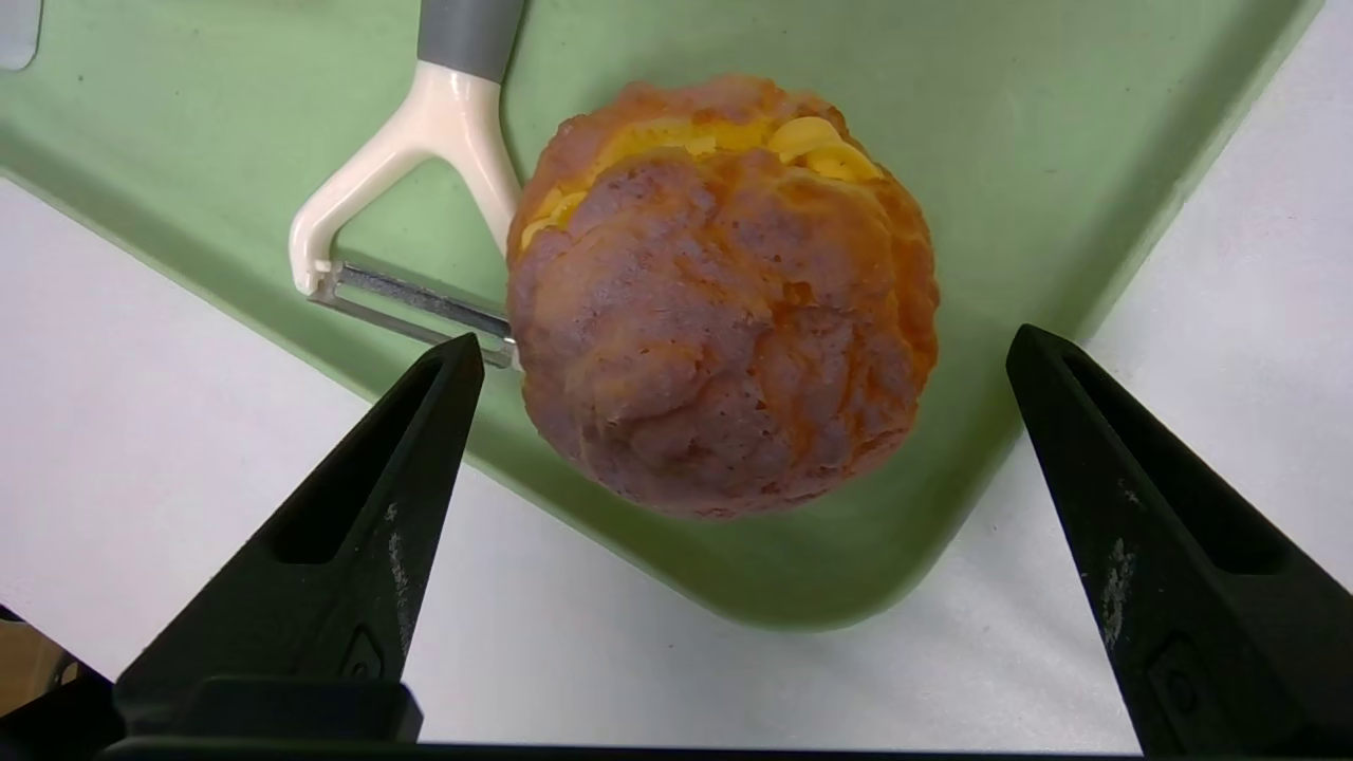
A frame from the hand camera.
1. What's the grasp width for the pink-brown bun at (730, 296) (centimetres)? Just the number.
6.8
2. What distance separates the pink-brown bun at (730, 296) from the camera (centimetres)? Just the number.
9.3
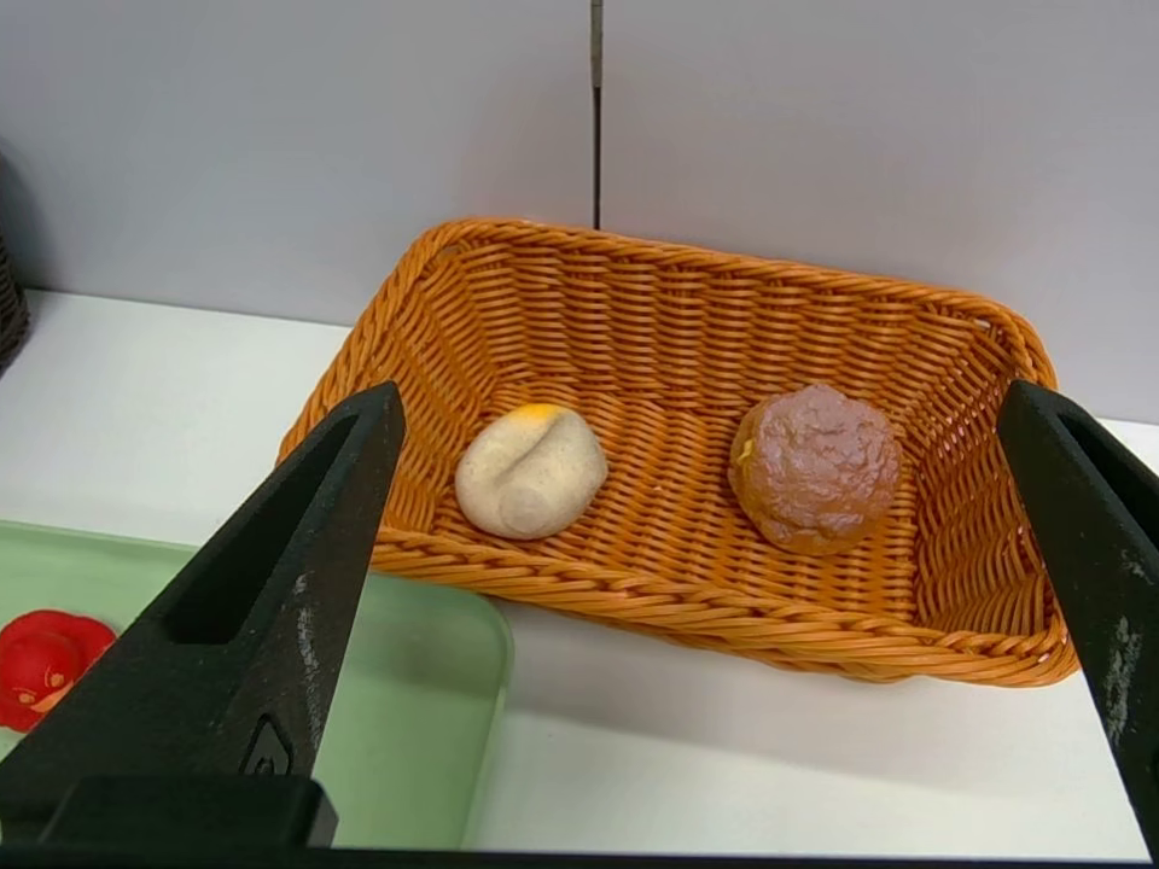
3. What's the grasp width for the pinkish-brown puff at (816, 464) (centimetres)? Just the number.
7.3
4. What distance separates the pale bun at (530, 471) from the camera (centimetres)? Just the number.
33.7
